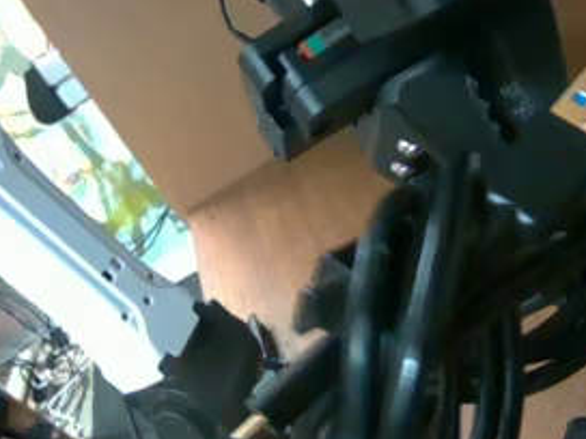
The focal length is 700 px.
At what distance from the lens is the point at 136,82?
0.918 metres

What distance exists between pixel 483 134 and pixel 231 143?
2.707 feet

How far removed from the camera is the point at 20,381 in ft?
8.333

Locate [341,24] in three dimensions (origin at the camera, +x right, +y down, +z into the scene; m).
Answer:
(0.013, -0.051, 0.180)

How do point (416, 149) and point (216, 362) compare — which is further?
point (216, 362)

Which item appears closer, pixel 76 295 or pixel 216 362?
pixel 76 295

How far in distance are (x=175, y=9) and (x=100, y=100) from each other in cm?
15.5

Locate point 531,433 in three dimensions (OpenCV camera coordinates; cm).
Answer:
(16.1, 14.4, 47.8)

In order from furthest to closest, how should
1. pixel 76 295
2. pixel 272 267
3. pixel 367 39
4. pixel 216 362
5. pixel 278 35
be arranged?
pixel 272 267
pixel 216 362
pixel 76 295
pixel 278 35
pixel 367 39

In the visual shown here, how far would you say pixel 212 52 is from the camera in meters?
0.924

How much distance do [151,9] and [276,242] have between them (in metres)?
0.339

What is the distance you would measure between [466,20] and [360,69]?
3.0 cm

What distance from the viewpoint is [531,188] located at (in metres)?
0.173

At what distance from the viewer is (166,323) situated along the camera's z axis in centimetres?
44.6

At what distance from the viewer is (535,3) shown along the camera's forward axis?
6.99 inches

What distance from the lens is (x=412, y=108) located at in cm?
17.7

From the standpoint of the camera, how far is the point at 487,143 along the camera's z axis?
0.587ft

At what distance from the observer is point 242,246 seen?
864 mm

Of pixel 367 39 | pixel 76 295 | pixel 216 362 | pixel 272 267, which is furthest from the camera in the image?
pixel 272 267

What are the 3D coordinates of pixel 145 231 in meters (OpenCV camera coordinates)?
(-0.560, 0.043, 2.660)

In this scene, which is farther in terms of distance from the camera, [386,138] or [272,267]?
[272,267]

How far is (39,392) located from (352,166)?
6.488 feet

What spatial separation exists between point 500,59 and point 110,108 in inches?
32.00
